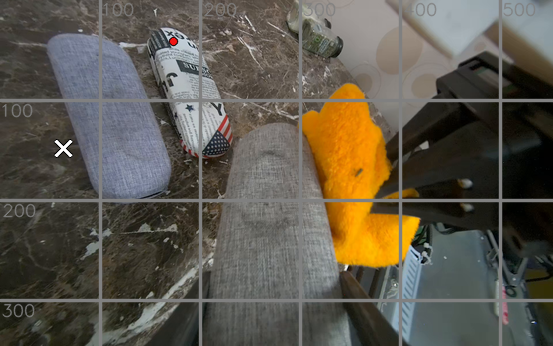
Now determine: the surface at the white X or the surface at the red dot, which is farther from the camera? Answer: surface at the red dot
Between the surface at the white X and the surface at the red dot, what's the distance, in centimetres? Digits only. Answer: 15.2
